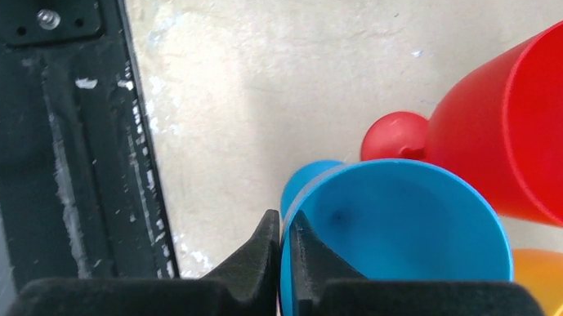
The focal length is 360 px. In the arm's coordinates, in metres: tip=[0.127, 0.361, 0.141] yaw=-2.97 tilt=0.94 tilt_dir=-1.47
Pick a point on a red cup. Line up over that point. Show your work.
Red cup: pixel (525, 131)
Where the gripper would land: (270, 205)
Gap right in the picture ≈ 0.136 m
Gap up in the picture ≈ 0.043 m
Picture right, in the arm's axes = (cos(yaw), sin(yaw)) = (cos(-2.97), sin(-2.97)) = (-0.985, -0.171)
Picture up, in the arm's axes = (-sin(yaw), cos(yaw)) = (0.171, -0.985)
Move = gap right · picture right + gap up · picture up = 0.136 · (-0.985, -0.171) + 0.043 · (0.171, -0.985) = (-0.127, -0.066) m
Goal = tip + move = (0.127, 0.361) + (-0.127, -0.066) = (0.000, 0.295) m
Distance to move = √((-0.127)² + (-0.066)²) = 0.143 m
Lined up to begin with (within 0.02 m)? 0.143 ≥ 0.02, so no
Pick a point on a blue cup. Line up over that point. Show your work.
Blue cup: pixel (408, 223)
Where the gripper would land: (270, 205)
Gap right in the picture ≈ 0.054 m
Gap up in the picture ≈ -0.003 m
Picture right, in the arm's axes = (cos(yaw), sin(yaw)) = (cos(-2.97), sin(-2.97)) = (-0.985, -0.171)
Picture up, in the arm's axes = (-sin(yaw), cos(yaw)) = (0.171, -0.985)
Move = gap right · picture right + gap up · picture up = 0.054 · (-0.985, -0.171) + (-0.003) · (0.171, -0.985) = (-0.054, -0.006) m
Goal = tip + move = (0.127, 0.361) + (-0.054, -0.006) = (0.073, 0.355) m
Distance to move = √((-0.054)² + (-0.006)²) = 0.054 m
Lined up to begin with (within 0.02 m)? 0.054 ≥ 0.02, so no
